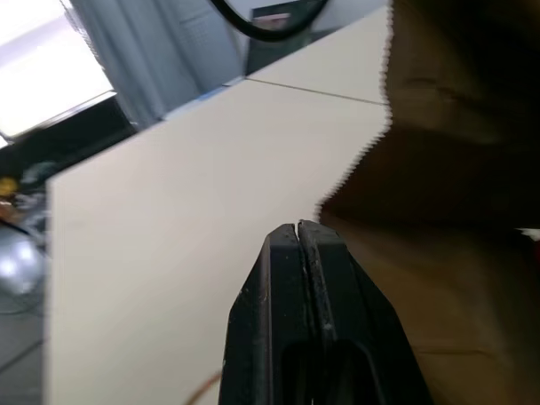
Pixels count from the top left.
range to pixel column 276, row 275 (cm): 6.9
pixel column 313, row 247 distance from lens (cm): 7.6
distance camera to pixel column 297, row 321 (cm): 6.0
